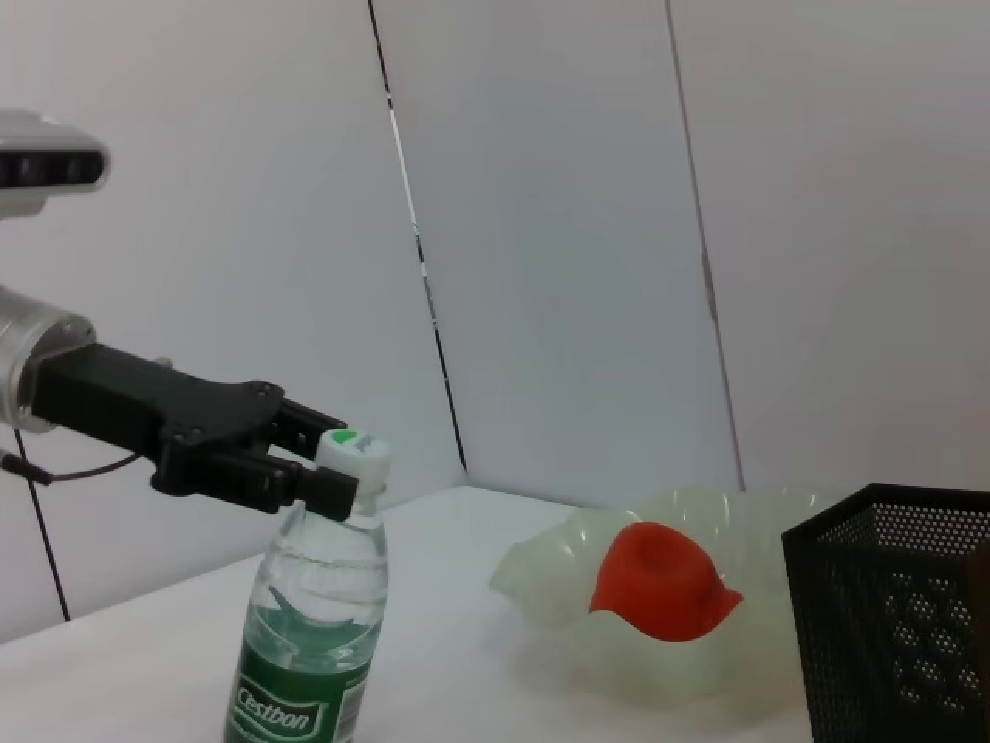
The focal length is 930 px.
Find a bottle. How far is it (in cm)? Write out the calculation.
Pixel: (308, 644)
Edge pixels: (255, 579), (384, 605)
Span in pixels = √((384 − 255)² + (605 − 579)²) = 132 px
Real span ≈ 5.7 cm
Distance = focal length × real span ÷ span in pixels = 930 × 5.7 ÷ 132 = 40.2 cm
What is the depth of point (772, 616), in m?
0.454
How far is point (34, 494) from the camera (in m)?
0.787
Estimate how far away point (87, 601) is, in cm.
81.0
